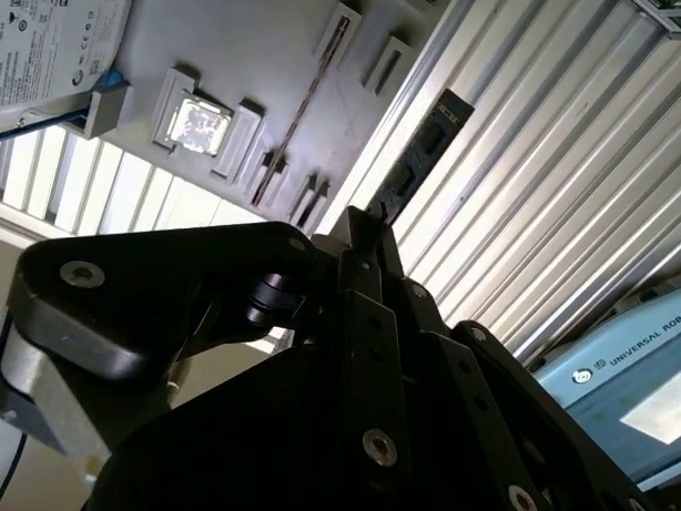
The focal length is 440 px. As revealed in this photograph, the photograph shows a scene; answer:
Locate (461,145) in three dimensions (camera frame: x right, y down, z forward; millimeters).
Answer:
(88, -79, 316)

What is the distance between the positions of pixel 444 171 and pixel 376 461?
289mm

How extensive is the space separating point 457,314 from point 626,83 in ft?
0.70

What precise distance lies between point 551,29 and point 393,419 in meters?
0.30

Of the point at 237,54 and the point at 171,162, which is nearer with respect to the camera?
the point at 237,54

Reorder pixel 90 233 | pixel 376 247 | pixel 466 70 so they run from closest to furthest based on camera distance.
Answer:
1. pixel 376 247
2. pixel 466 70
3. pixel 90 233

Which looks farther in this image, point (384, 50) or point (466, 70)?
point (466, 70)

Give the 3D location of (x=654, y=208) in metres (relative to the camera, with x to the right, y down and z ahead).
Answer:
(0.246, -0.036, 0.338)

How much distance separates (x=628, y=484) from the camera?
0.08 metres

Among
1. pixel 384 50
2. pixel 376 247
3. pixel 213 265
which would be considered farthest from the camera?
pixel 384 50

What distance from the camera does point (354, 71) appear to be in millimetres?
288

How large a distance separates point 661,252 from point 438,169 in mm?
204

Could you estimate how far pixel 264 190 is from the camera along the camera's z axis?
1.007ft

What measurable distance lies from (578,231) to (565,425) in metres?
0.30

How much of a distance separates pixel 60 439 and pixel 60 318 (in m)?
0.02

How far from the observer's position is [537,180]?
1.076ft

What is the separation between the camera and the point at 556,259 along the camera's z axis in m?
0.36

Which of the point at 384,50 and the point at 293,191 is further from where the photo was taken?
the point at 293,191

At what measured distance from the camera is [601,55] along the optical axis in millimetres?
285

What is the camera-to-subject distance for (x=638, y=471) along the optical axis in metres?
0.45

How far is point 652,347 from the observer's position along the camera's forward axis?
1.170 feet

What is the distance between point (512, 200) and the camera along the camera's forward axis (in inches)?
13.22

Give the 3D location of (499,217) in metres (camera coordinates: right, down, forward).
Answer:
(0.125, -0.030, 0.343)
